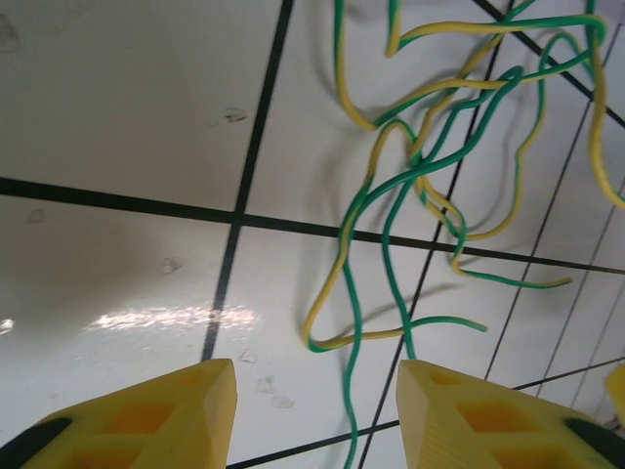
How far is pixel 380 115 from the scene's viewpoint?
0.140 metres

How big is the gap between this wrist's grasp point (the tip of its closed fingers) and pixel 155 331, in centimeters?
5.4

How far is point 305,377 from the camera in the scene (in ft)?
0.522

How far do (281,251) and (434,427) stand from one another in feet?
0.259

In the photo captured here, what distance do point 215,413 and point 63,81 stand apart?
0.265 feet

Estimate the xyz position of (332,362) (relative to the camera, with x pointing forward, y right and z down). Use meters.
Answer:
(0.166, 0.009, 0.054)

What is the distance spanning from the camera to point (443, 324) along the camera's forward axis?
0.206 m

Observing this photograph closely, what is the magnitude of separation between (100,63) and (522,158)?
7.57 inches

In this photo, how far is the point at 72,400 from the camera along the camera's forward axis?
0.359 feet

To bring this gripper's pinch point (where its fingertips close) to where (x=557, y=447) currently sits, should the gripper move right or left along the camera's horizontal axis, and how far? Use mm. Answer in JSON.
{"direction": "right", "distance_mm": 36}

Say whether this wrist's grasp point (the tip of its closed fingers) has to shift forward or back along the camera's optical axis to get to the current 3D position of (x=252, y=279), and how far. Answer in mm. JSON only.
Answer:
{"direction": "forward", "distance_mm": 37}

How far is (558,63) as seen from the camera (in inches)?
7.57

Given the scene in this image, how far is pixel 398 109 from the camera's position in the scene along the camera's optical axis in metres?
0.142

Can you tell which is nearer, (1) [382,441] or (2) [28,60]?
(2) [28,60]

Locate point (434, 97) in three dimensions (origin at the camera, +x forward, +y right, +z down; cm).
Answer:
(15.2, 4.9, -5.5)

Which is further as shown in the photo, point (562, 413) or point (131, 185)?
point (131, 185)

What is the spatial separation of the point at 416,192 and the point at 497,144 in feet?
0.185

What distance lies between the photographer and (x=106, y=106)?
9.3 centimetres

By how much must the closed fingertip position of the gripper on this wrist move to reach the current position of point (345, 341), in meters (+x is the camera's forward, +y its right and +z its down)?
(0.070, 0.013, 0.010)

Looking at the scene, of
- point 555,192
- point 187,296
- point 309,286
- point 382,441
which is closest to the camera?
point 187,296

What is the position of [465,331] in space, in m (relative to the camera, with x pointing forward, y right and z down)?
(0.221, 0.089, 0.055)

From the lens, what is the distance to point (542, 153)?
0.688 feet

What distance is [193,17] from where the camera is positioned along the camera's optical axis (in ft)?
0.320

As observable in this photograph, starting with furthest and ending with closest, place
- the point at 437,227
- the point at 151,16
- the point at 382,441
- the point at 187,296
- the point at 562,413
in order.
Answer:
the point at 382,441 > the point at 437,227 > the point at 187,296 > the point at 151,16 > the point at 562,413

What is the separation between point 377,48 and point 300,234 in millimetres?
69

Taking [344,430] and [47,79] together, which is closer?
[47,79]
